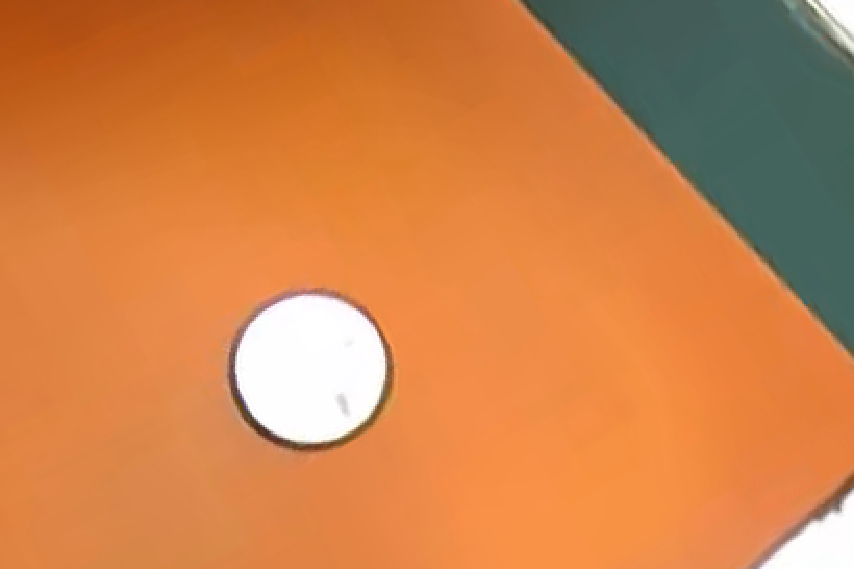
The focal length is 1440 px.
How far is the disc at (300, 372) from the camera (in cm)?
27.1
